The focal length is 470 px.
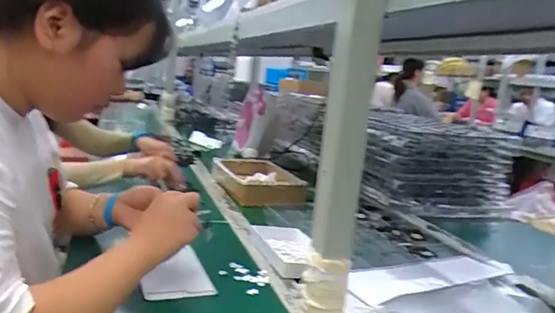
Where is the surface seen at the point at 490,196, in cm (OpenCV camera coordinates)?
(55.5, 10.3, 123.4)

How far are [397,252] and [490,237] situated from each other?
0.35m

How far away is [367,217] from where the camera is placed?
3.654 feet

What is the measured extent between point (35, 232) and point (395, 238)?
2.165ft

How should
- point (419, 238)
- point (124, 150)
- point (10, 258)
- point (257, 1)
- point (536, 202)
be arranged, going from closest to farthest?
point (10, 258) → point (419, 238) → point (124, 150) → point (257, 1) → point (536, 202)

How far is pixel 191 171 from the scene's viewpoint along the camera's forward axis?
149.7cm

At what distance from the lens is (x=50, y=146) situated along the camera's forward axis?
0.79m

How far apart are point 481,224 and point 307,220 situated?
44.0 centimetres

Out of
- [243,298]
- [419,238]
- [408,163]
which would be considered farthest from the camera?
[408,163]

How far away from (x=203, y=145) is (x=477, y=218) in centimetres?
133.2

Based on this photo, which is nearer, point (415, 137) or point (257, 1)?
point (415, 137)

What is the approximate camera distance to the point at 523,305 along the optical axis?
712 millimetres

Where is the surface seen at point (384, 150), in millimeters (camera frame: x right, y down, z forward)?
(283, -15, 1258)

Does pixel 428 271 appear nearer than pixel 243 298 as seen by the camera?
No

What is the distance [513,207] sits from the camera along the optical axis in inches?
77.33

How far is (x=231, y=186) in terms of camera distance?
48.44 inches

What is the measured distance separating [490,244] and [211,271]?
718 mm

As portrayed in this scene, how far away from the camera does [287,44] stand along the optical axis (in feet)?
6.62

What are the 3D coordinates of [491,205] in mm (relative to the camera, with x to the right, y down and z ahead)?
(565, 130, 1252)

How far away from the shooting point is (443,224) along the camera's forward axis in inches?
46.68

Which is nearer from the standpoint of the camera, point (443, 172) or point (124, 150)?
point (443, 172)

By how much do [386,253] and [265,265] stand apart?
25.6 cm

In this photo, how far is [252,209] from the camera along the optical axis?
1.14 metres
